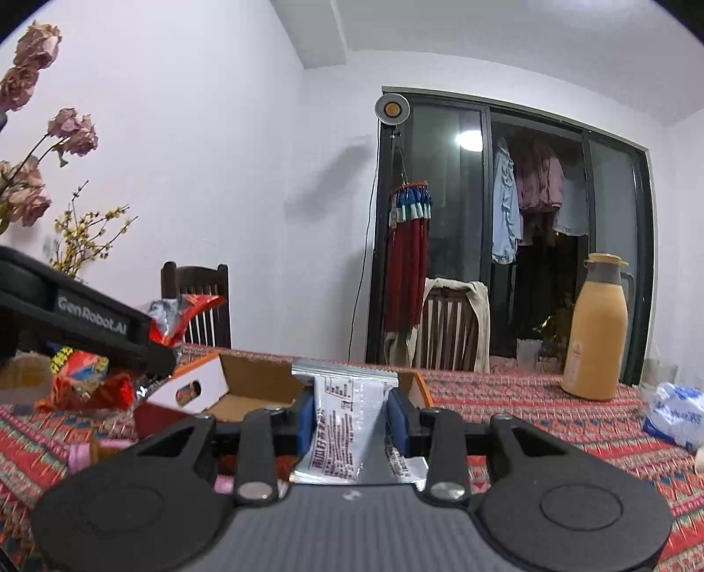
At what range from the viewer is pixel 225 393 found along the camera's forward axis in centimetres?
51.8

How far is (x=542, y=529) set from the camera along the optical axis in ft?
0.13

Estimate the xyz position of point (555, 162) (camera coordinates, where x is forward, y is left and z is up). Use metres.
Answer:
(2.283, -1.823, 1.400)

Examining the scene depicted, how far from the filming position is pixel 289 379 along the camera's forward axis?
1.664 ft

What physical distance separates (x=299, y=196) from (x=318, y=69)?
1.09 metres

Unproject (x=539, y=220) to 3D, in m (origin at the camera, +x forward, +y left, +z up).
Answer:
(2.871, -1.913, 1.005)

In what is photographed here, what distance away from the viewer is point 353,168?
1.99m

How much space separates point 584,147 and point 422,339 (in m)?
2.08

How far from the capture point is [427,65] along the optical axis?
1.87 m

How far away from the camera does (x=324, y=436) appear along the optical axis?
11.9cm

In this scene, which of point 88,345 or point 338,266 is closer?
point 88,345

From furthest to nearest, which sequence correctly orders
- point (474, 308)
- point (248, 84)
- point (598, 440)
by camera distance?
point (474, 308), point (248, 84), point (598, 440)

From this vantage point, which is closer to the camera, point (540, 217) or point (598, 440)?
point (598, 440)

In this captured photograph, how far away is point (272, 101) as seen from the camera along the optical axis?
61.57 inches

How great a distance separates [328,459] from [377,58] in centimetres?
269.9

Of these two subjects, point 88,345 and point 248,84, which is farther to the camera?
point 248,84

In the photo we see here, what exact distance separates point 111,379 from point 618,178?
10.177 ft

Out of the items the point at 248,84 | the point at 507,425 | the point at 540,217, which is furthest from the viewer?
the point at 540,217

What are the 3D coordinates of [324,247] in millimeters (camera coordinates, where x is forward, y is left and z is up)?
(2051, 185, 445)

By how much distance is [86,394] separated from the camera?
0.12 metres

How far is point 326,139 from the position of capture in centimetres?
198.6

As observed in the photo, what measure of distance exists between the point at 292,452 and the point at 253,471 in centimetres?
3.0

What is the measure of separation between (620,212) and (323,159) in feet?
7.76
